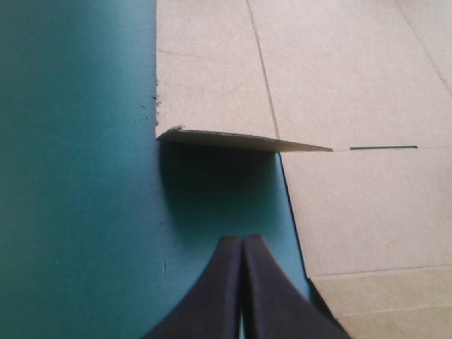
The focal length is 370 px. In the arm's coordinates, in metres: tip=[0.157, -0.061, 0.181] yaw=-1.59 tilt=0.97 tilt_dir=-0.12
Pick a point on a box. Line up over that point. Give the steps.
Box: at (342, 99)
Spot straight below the gripper: (218, 334)
Offset right in the image ≈ 0.107 m
Offset up in the image ≈ 0.188 m
Image right, in the arm's axes = (cos(yaw), sin(yaw)) = (cos(-1.59), sin(-1.59)) = (-0.019, -1.000)
Image up, in the arm's axes = (-sin(yaw), cos(yaw)) = (1.000, -0.019)
Move = offset right · image right + offset up · image up = 0.107 · (-0.019, -1.000) + 0.188 · (1.000, -0.019) = (0.186, -0.111) m
New position = tip + move = (0.157, -0.061) + (0.186, -0.111) = (0.343, -0.172) m
Distance to move = √(0.186² + (-0.111)²) = 0.217 m
Lined up before moving (within 0.02 m)? 0.217 ≥ 0.02, so no
